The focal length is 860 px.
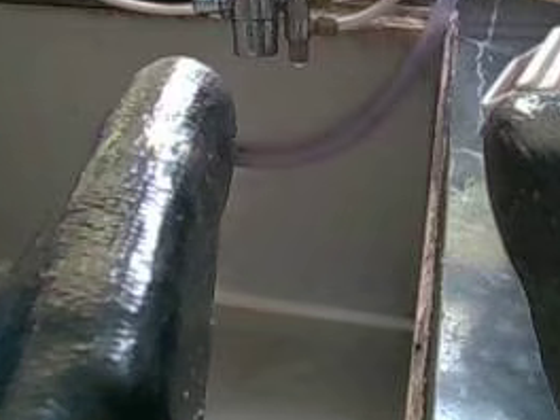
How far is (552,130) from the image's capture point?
83 millimetres

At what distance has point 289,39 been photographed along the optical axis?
0.422 m

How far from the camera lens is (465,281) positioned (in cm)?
26.3

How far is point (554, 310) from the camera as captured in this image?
0.085 meters

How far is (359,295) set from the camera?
613 millimetres

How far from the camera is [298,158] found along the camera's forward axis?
0.573 meters

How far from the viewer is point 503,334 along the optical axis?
0.237m

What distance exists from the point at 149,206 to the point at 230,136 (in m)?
0.027

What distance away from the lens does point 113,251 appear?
63mm

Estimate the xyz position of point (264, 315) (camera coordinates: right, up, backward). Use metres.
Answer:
(-0.012, -0.074, -0.627)

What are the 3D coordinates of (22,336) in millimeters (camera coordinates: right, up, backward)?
(-17, -8, -58)

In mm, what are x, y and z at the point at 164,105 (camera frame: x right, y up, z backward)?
(-12, 11, -83)

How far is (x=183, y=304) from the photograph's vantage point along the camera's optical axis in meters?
0.064

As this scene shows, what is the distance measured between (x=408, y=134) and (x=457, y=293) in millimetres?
298

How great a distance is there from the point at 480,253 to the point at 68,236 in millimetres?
228
